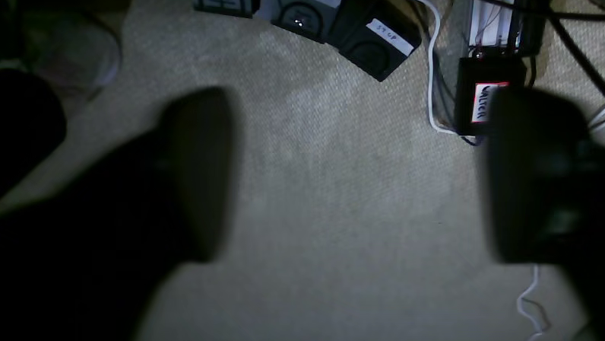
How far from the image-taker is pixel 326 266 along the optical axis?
107.1 cm

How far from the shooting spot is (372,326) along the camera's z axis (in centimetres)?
118.4

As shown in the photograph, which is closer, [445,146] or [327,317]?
[445,146]

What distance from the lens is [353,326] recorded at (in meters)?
1.200

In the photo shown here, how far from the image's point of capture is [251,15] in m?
0.663

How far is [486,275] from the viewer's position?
97.9cm

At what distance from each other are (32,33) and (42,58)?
5.1cm

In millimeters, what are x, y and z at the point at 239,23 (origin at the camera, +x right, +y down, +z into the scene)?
(-108, -261, 739)

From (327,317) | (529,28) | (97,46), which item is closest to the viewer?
(529,28)

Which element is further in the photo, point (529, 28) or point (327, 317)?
point (327, 317)

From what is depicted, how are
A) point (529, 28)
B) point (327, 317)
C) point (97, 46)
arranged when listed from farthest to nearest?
point (327, 317), point (97, 46), point (529, 28)

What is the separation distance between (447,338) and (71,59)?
1133 millimetres

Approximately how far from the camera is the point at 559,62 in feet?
2.165

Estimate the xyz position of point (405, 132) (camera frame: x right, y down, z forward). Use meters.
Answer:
(0.204, -0.074, 0.792)

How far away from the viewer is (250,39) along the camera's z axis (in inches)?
29.42

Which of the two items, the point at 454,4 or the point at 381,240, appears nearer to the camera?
the point at 454,4

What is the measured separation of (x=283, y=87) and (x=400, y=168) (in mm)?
290

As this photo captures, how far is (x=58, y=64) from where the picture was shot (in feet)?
2.831

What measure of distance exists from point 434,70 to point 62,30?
684 millimetres

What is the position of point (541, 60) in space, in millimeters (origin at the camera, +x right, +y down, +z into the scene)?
(425, -195, 668)

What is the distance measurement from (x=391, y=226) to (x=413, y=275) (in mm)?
175

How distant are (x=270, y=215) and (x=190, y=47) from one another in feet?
1.365

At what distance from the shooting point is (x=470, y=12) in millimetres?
609
